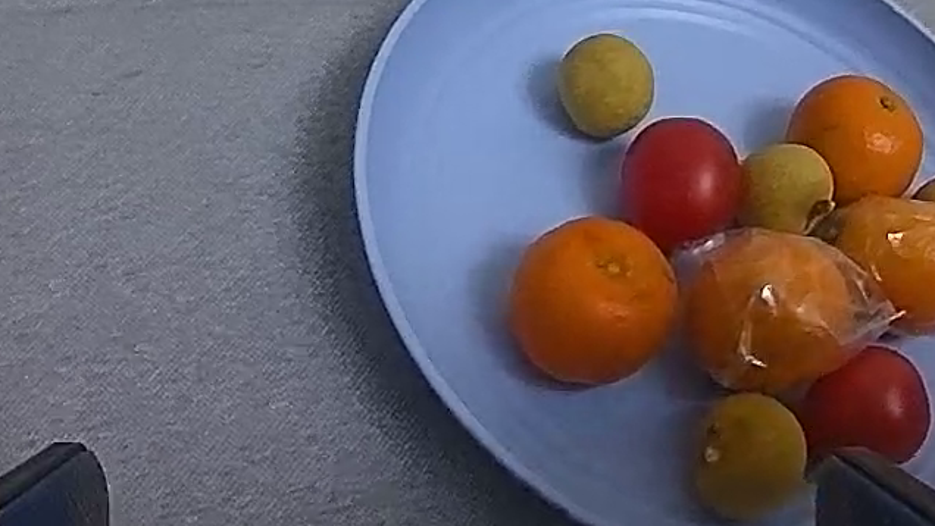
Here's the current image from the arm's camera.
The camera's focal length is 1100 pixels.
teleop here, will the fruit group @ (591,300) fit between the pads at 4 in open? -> Yes
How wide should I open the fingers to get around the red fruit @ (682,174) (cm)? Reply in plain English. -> The red fruit @ (682,174) has a width of 3.1 cm.
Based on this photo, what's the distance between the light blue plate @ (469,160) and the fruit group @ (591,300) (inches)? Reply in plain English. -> The estimated distance from the fruit group @ (591,300) to the light blue plate @ (469,160) is 2.3 in.
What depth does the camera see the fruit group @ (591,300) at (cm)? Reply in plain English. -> In camera coordinates, the fruit group @ (591,300) has a depth of 23.9 cm.
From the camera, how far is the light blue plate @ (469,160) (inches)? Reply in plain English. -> The camera sees the light blue plate @ (469,160) at a depth of 11.1 in.
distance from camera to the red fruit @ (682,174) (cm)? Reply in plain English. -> The depth of the red fruit @ (682,174) is 26.9 cm.
